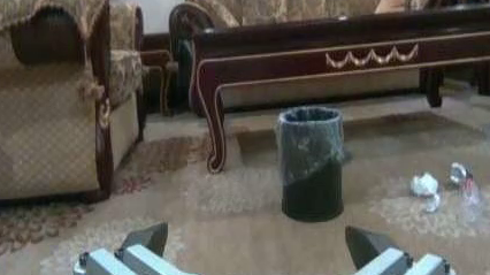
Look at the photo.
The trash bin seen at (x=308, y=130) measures 20.5 cm across.
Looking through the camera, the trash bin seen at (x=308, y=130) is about 121.8 cm away.
